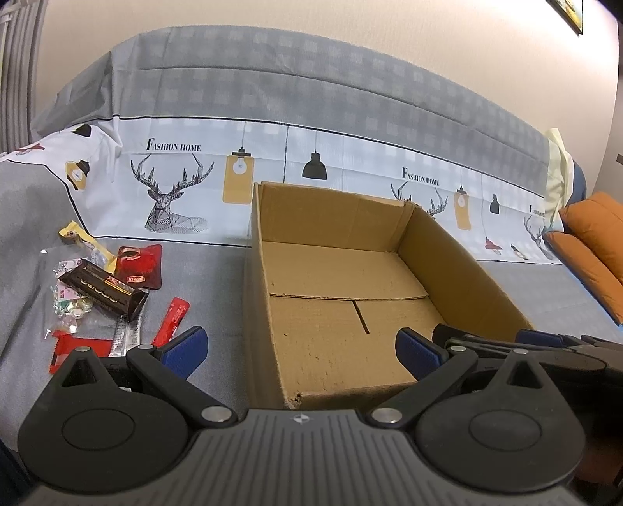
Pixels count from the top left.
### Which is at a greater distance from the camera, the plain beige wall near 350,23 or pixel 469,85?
Pixel 469,85 is deeper.

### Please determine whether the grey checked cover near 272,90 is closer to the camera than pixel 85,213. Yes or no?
no

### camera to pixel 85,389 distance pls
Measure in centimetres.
Approximately 5.6 centimetres.

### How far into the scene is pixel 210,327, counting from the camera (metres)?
0.338 metres.

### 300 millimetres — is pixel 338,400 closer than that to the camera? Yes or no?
yes

